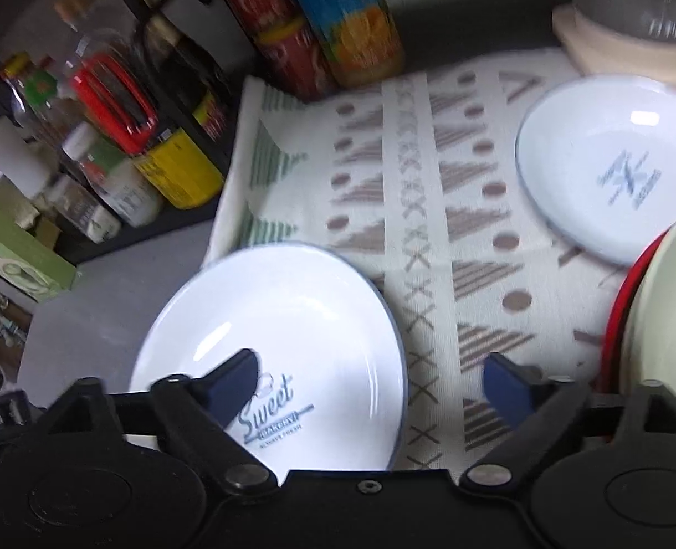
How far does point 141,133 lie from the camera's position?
31.0 centimetres

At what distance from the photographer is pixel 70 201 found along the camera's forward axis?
0.395 m

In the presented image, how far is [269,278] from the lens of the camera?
283 mm

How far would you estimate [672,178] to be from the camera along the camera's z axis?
0.214m

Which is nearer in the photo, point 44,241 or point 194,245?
point 194,245

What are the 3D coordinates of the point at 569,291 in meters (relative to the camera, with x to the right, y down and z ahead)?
(0.138, 0.011, 0.219)

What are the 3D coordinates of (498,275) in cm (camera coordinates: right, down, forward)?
(9.9, 0.1, 24.4)

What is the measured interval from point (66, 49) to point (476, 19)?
40.0cm

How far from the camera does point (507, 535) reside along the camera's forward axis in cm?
4.4

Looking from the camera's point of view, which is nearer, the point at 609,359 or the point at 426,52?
the point at 609,359

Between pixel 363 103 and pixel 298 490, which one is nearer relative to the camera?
pixel 298 490

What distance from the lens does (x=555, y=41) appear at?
1.054ft

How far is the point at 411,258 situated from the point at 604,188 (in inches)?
5.73

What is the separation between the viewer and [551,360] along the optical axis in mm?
206

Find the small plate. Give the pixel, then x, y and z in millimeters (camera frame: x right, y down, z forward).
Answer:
(629, 163), at (207, -78, 233)

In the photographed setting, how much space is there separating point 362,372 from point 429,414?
0.152ft

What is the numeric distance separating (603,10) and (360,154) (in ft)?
0.813

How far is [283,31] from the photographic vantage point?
356mm
